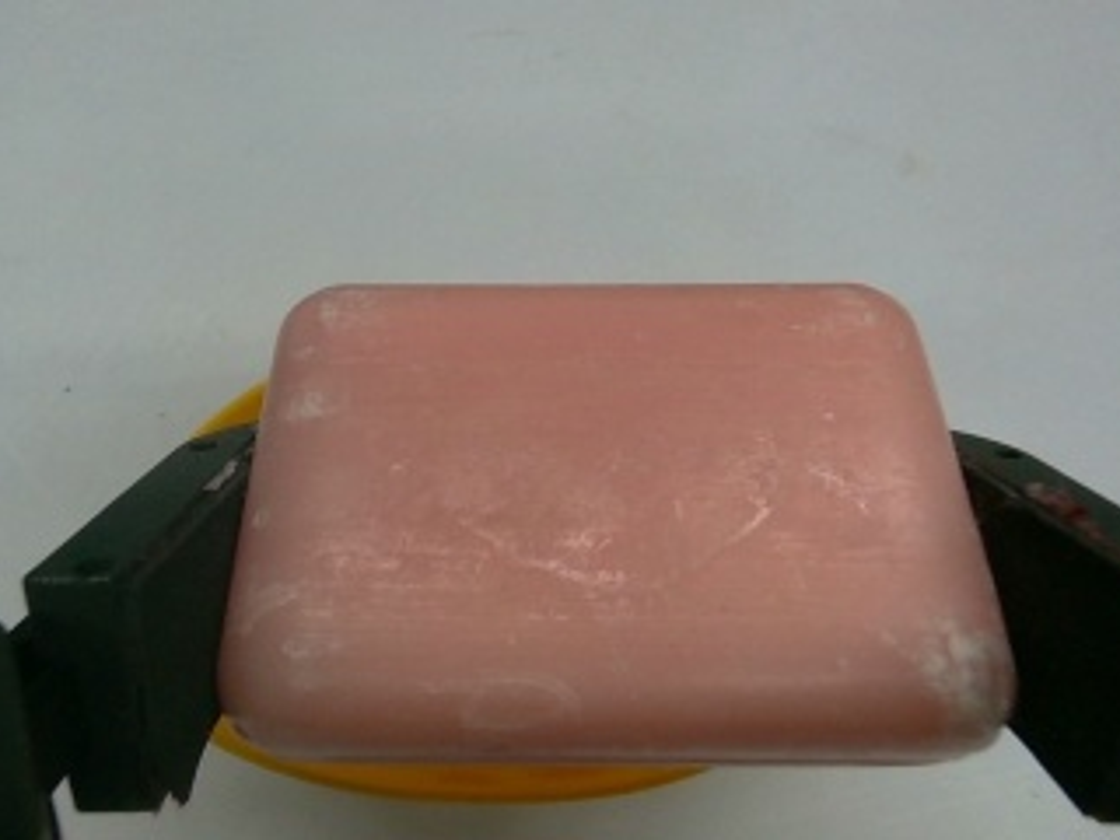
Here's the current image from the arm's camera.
check: width of the pink soap bar < 3cm?

no

Next: overall length of the pink soap bar. Reply in plain English.

Maybe 7.1cm.

